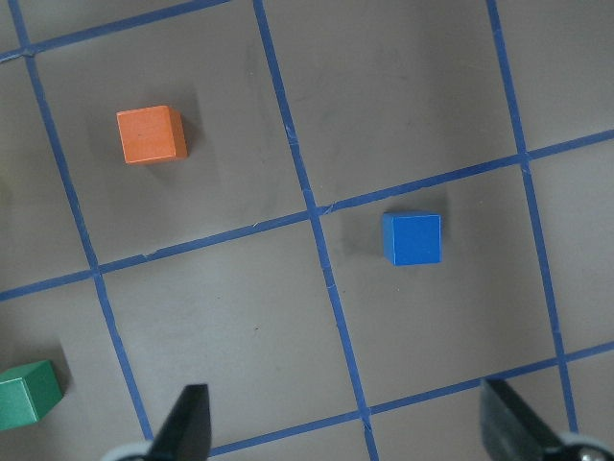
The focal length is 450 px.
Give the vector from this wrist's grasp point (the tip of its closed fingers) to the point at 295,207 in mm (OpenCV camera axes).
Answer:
(-26, -82, 325)

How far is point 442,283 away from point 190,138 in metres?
0.318

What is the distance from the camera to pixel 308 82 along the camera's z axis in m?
0.469

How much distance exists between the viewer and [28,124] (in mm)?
465

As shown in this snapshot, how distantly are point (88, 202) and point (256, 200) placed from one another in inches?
7.05

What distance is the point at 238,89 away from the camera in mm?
468

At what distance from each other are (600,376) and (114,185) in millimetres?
593

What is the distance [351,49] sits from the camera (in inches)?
18.36

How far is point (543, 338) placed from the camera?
512 mm

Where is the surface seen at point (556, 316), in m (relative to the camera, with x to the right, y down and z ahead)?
(0.284, 0.098, 0.510)

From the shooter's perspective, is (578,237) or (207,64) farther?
(578,237)

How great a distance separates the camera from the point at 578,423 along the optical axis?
0.526m

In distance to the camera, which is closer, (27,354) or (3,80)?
(3,80)

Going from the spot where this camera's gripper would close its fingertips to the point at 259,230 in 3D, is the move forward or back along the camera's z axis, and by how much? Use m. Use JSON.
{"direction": "forward", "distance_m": 0.327}

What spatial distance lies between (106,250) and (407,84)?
369 millimetres

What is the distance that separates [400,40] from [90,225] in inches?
15.08

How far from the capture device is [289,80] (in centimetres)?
46.8

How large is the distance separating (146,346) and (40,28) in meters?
0.352

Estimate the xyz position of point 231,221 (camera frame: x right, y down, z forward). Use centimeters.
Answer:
(-8.4, -1.0, 48.5)

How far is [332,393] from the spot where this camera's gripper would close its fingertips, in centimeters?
37.5

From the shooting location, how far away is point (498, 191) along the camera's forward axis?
490mm

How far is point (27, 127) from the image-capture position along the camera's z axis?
1.529ft

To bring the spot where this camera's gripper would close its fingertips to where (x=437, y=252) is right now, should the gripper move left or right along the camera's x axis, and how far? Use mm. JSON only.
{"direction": "right", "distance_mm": 117}

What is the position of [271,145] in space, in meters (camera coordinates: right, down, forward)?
(-0.040, -0.091, 0.476)
